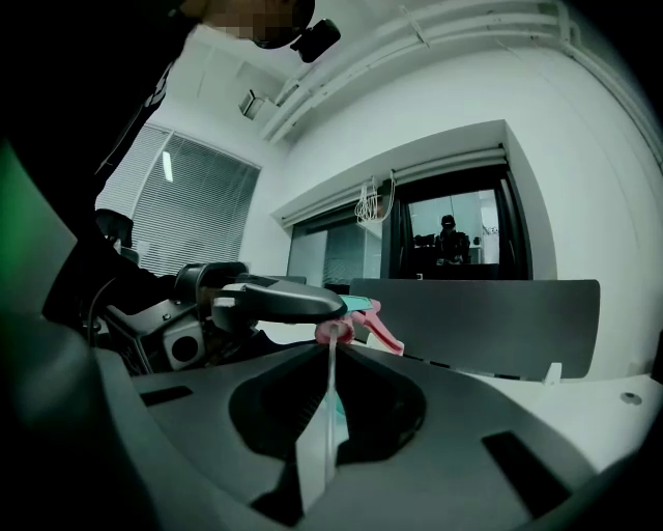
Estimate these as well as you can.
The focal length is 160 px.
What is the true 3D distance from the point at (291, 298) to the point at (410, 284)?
430 mm
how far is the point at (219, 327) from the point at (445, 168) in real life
1140 mm
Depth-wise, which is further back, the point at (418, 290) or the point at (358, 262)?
The point at (358, 262)
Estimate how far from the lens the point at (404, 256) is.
1022 mm
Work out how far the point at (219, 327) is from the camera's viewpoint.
114 mm
